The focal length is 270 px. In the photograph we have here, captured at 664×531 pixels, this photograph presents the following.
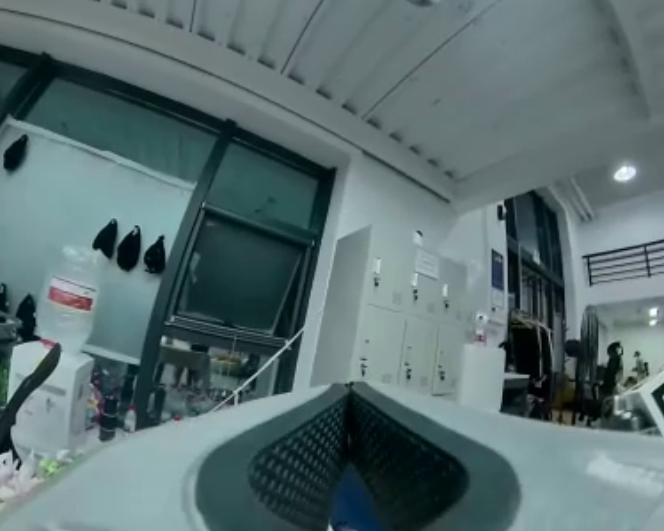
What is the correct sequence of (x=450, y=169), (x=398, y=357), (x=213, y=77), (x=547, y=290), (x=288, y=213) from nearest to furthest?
1. (x=398, y=357)
2. (x=213, y=77)
3. (x=288, y=213)
4. (x=450, y=169)
5. (x=547, y=290)

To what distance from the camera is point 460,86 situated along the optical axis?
5.006 ft

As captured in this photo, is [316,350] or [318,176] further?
[318,176]

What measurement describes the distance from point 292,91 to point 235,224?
1.085m

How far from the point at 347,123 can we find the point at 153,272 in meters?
1.782

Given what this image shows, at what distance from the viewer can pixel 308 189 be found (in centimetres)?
232.6

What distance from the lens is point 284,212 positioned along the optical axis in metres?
2.215

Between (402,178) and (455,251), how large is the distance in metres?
0.915

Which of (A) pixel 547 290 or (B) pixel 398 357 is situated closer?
(B) pixel 398 357

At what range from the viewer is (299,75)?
5.680 ft

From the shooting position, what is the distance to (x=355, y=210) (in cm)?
201.1

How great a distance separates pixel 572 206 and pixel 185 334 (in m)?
8.258

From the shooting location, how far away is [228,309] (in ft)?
6.486

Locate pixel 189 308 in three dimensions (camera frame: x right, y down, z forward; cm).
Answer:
(-104.9, 31.8, 186.2)

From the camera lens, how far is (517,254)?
376.6 centimetres

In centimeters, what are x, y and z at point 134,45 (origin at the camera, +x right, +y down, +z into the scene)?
(-141.2, -149.9, 130.1)

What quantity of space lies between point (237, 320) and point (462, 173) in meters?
2.484

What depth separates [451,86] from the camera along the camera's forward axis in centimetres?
155.1

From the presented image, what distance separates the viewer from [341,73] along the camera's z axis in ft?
5.449

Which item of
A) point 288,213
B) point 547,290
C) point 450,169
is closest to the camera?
point 288,213

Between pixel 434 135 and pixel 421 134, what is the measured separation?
0.112m

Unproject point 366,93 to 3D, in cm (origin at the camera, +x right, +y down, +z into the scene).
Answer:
(24.7, -130.1, 179.1)

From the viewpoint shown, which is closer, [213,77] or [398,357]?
[398,357]
